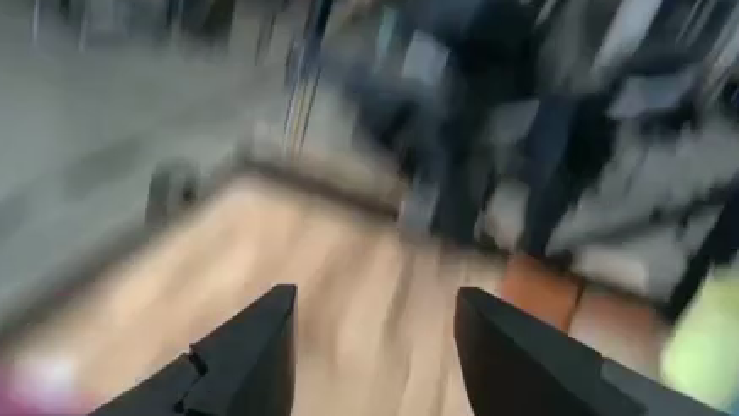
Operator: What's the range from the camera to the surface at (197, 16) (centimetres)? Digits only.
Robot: 450.4
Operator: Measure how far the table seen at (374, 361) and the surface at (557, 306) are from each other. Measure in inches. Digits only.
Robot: 13.7
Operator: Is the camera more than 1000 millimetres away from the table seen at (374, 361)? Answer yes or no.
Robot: No.
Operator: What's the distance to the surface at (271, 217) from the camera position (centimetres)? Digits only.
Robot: 88.9
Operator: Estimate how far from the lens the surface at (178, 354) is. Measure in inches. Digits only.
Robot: 22.7
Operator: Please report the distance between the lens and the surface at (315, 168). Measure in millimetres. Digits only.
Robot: 1095
